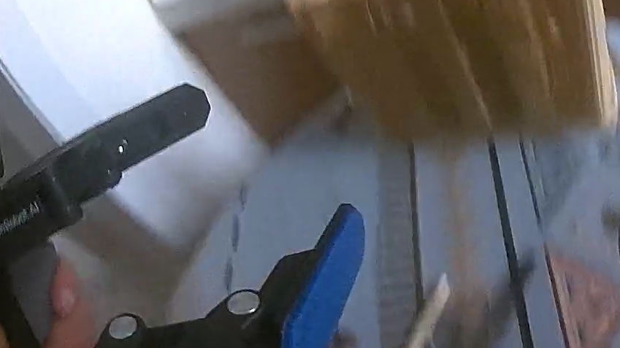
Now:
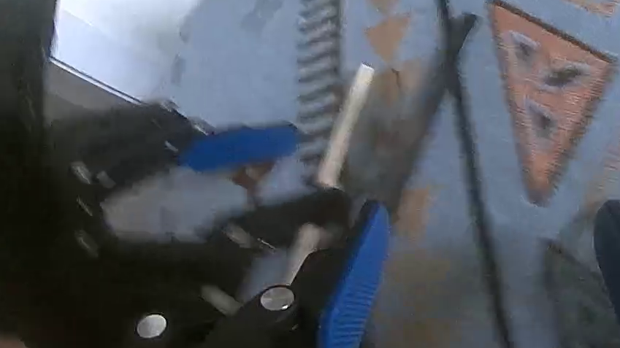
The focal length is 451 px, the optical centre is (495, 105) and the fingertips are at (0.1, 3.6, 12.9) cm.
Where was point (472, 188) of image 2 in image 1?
out of view
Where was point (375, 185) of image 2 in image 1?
out of view
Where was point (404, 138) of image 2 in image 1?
[476, 338]
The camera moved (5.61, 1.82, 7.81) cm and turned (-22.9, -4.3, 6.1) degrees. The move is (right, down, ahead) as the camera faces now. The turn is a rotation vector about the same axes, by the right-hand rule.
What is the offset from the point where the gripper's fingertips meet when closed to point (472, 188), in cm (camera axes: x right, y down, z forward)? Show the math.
Same point in image 1: out of view, so can't triangulate
Depth by eye ≈ 17.0 cm
Right of the camera = (x - centre x) × depth / focal length = (472 - 495) × 17.0 / 451 = -0.9 cm
Down from the camera = (y - centre y) × depth / focal length = (188 - 105) × 17.0 / 451 = 3.1 cm
Offset = (right, down, depth) - fingertips = (-0.9, 3.1, 17.0) - (0.1, 3.6, 12.9) = (-1.0, -0.5, 4.1) cm
Would the fingertips close on that exact spot? no
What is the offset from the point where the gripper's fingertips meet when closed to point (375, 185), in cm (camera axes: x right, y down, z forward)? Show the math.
Same point in image 1: out of view, so can't triangulate
Depth by eye ≈ 18.6 cm
Right of the camera ≈ -5.1 cm
Down from the camera ≈ 3.5 cm
Offset = (right, down, depth) - fingertips = (-5.1, 3.5, 18.6) - (0.1, 3.6, 12.9) = (-5.2, -0.1, 5.7) cm
Would the fingertips close on that exact spot? no
